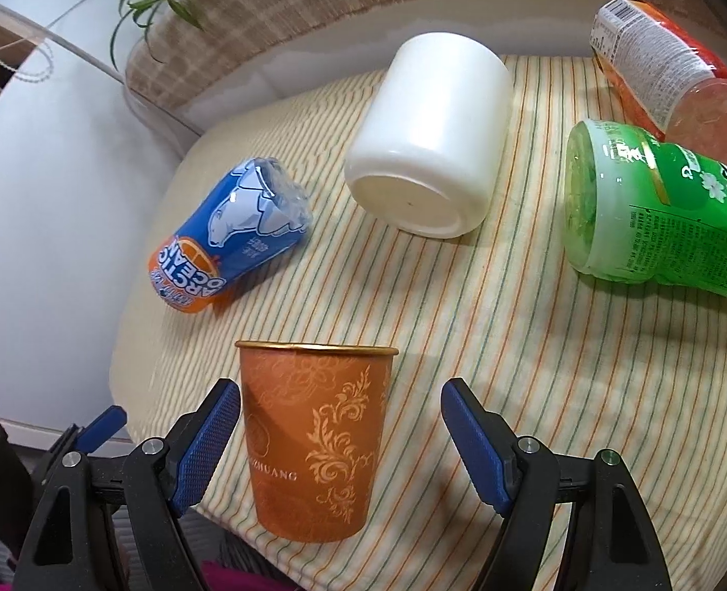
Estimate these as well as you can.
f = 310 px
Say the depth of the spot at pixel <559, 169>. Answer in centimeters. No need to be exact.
around 14 cm
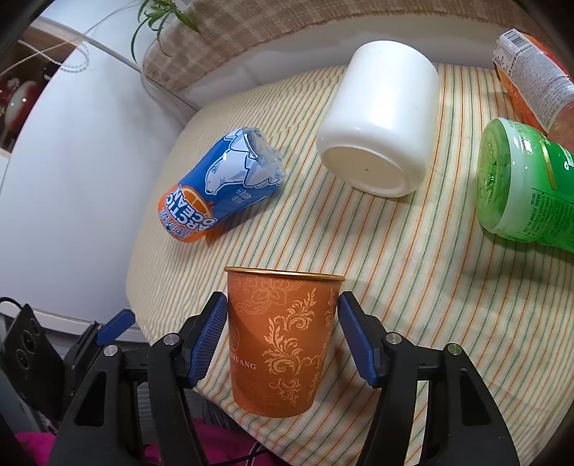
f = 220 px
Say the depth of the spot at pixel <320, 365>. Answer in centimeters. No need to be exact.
around 10 cm
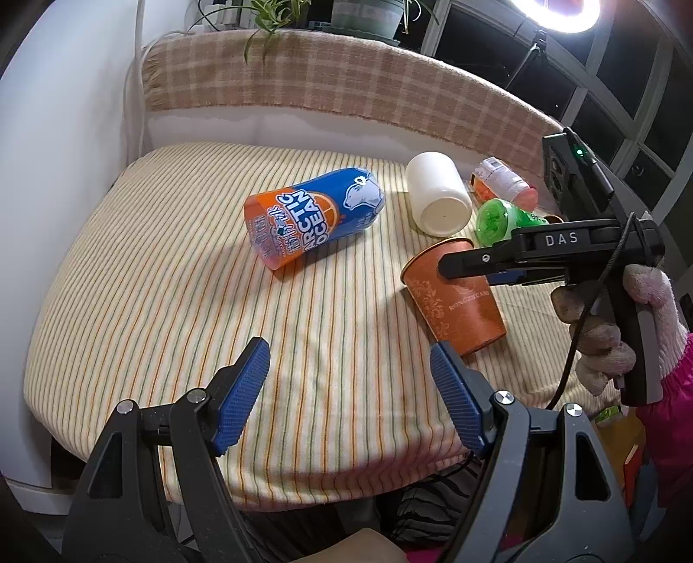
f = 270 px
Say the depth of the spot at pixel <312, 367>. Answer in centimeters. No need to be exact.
around 18 cm
